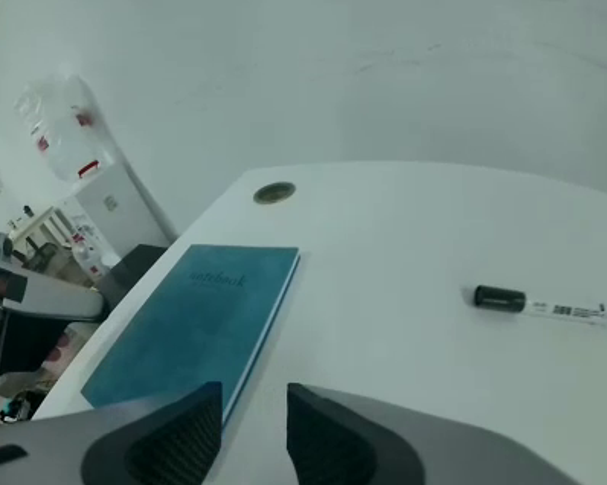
[INFO] the notebook at pixel (197,321) z distance from camera: 180 millimetres
[INFO] point (270,343) observed depth: 171 millimetres
[INFO] depth at point (368,156): 583 millimetres
[INFO] closer one (point (60,272), point (461,267)): point (461,267)
